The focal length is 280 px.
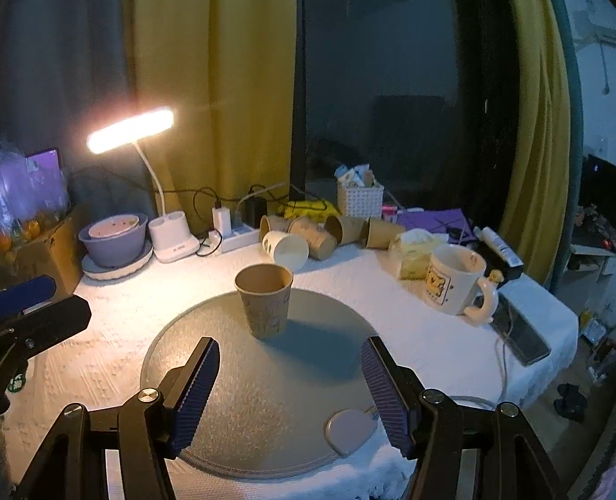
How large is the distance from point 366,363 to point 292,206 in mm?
576

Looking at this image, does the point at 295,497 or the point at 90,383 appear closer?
the point at 295,497

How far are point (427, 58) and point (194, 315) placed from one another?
44.54 inches

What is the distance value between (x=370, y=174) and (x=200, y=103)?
0.425m

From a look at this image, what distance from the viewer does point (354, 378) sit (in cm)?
29.8

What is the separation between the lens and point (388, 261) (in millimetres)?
554

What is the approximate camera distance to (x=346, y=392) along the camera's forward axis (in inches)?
11.01

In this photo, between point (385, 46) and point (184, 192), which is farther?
point (385, 46)

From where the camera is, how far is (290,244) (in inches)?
19.83

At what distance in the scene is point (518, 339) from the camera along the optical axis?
321 millimetres

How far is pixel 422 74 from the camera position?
0.829 metres

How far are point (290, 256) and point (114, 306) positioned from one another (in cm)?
33.6

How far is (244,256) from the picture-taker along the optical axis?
572mm

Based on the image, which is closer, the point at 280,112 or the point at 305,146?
the point at 280,112

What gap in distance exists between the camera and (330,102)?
74.0cm

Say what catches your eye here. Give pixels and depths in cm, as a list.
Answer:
- tablecloth (114, 334): 33.2 cm

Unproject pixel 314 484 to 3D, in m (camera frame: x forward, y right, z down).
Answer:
(0.184, 0.010, 0.210)

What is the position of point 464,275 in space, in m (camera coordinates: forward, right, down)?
(0.367, 0.235, 0.034)
